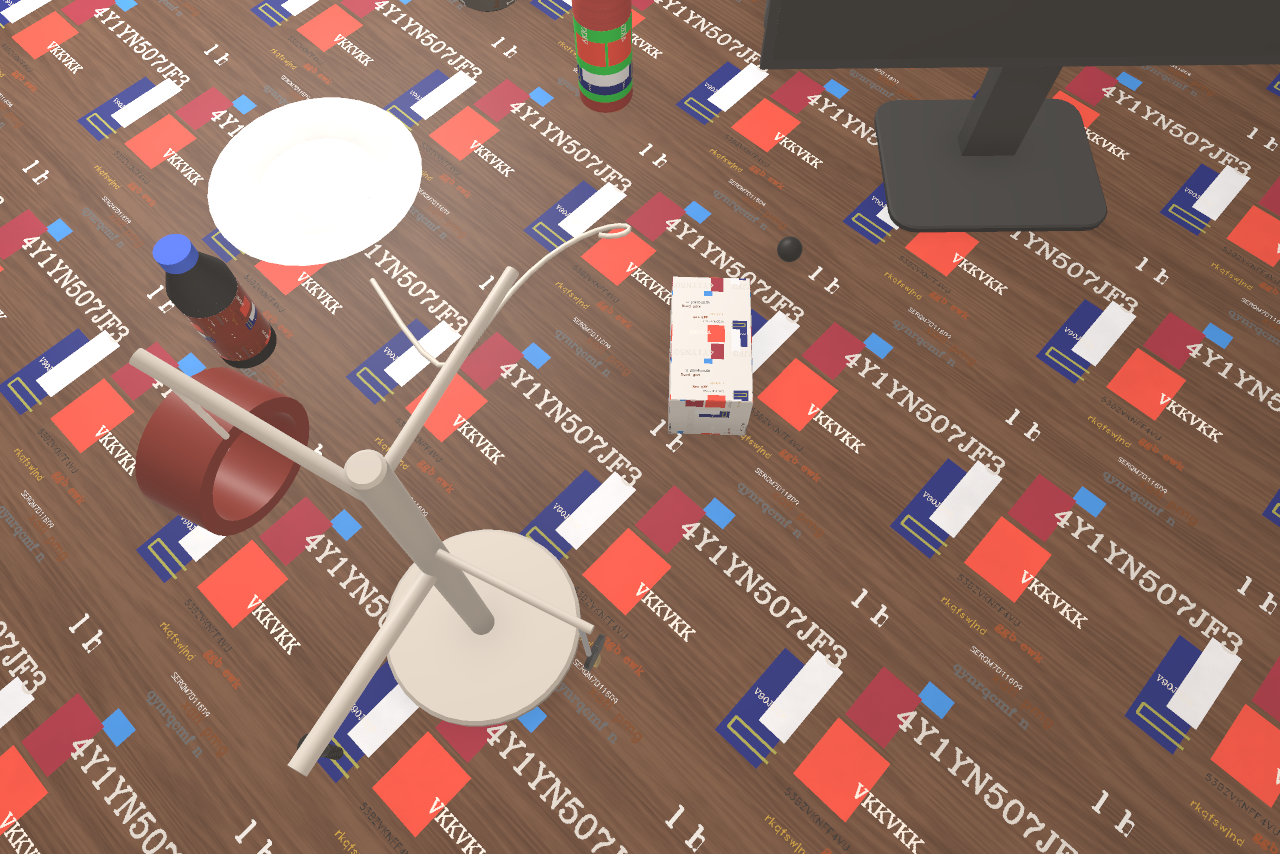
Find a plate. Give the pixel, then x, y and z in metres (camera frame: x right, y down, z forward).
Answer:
[314,181], at (-0.337, -0.254, 0.922)

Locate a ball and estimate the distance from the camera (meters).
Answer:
(789, 249), 0.863 meters

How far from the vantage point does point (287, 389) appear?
826 millimetres

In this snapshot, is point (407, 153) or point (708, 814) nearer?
point (708, 814)

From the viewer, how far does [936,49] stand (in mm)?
787

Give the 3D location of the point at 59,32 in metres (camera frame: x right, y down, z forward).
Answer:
(-0.664, -0.451, 1.018)

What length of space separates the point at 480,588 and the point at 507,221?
1.256ft

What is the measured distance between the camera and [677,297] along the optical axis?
30.93 inches

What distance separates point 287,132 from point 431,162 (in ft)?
0.516

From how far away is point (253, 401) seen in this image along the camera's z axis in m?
0.543

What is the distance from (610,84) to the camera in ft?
3.049

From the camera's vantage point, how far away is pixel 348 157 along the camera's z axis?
0.935 metres

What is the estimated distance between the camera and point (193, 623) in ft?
2.416

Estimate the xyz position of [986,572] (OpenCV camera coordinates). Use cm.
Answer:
(29.3, 12.3, 75.2)

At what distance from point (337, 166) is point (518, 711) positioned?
59.1cm

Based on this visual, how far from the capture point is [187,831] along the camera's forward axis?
671 mm

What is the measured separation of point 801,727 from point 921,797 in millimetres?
101

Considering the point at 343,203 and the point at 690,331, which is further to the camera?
the point at 343,203

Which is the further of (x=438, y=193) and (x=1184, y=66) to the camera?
(x=1184, y=66)
